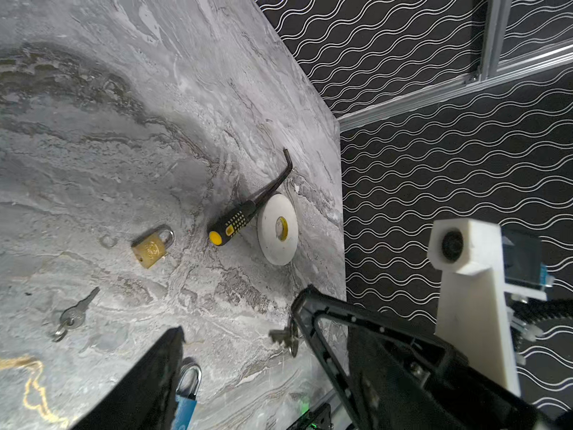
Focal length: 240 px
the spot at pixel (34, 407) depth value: 16 centimeters
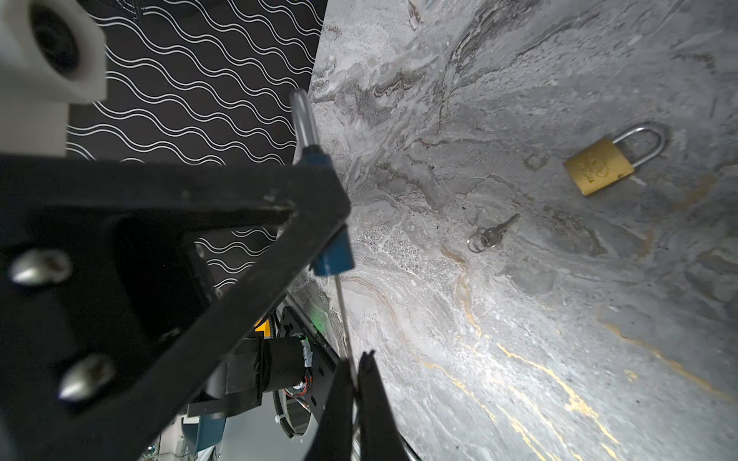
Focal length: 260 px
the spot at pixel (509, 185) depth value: 20 centimeters
